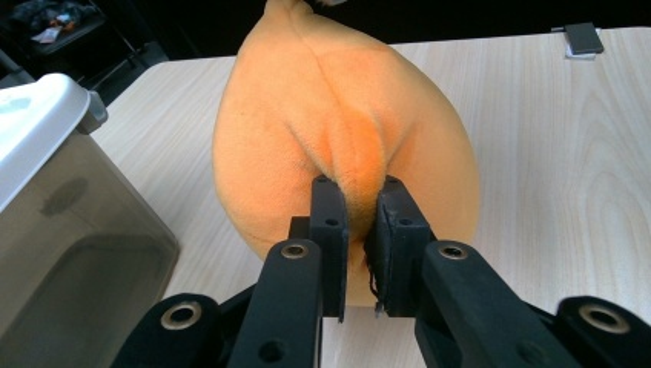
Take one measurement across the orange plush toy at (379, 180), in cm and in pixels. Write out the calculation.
Real size: about 11.0 cm
Edges: (223, 96), (474, 232)
Size in the image = sqrt((474 - 223)^2 + (232 - 96)^2) = 285 px
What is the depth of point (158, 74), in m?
0.47
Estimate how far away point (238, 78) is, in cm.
11.2
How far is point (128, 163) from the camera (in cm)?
34.6
